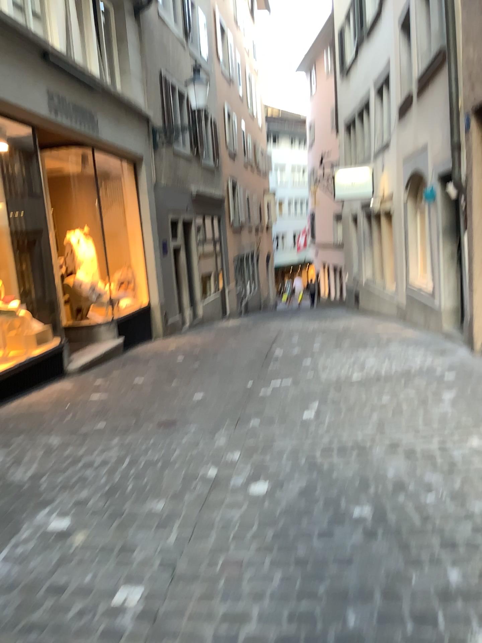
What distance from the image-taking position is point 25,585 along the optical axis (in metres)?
2.28

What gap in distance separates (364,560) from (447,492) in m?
0.83

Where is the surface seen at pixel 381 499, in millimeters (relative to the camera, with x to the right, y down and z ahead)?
(766, 1001, 2891)

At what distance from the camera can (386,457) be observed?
3490mm

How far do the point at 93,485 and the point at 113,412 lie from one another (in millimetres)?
1489

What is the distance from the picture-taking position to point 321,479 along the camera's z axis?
127 inches

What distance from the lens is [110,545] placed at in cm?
259

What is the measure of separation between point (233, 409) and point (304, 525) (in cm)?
216

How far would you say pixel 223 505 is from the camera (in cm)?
299

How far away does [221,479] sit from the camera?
3.34 metres

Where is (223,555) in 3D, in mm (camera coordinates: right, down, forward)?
(-76, 1110, 2469)

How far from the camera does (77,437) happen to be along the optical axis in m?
4.19

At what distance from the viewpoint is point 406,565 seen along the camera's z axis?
7.45 feet

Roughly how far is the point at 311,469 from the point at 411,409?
4.85 ft

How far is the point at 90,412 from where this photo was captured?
480 cm

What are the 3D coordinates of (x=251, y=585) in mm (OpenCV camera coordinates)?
(46, 1124, 2223)

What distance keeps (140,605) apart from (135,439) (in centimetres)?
202
